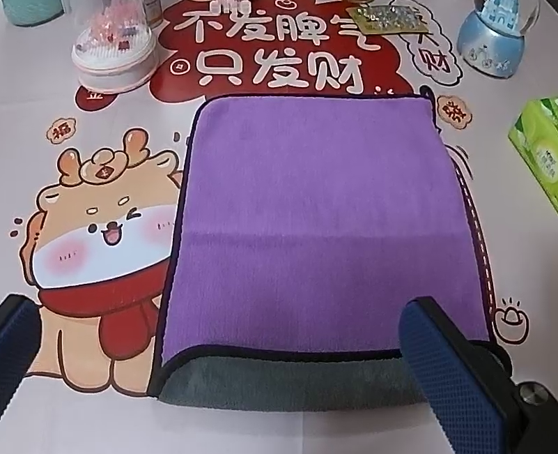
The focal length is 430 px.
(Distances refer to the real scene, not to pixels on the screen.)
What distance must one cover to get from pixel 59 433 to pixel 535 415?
333 mm

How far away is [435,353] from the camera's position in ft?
0.330

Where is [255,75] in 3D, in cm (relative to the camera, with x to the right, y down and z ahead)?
(-2.6, -18.3, 49.8)

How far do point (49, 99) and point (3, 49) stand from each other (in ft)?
0.562

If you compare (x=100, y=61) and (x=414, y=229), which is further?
(x=100, y=61)

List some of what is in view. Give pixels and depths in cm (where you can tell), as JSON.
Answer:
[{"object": "glass dome", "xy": [112, 20]}, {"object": "purple towel", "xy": [323, 215], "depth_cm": 40.1}, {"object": "snow globe", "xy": [497, 20], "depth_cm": 48.8}]

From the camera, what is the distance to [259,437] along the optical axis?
0.303m

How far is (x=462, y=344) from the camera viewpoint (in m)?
0.095

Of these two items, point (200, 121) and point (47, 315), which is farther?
point (200, 121)

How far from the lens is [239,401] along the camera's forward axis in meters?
0.300

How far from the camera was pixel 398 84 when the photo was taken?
51.3 cm

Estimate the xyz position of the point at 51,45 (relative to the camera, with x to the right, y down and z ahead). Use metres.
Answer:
(-0.319, -0.255, 0.508)

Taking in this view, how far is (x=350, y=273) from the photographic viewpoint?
374 mm

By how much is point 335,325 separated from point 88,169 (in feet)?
0.945

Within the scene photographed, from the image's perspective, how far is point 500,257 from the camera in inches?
15.74

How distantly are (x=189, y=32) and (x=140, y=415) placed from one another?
47.7cm

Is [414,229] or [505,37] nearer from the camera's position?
[414,229]

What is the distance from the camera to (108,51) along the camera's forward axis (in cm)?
43.3
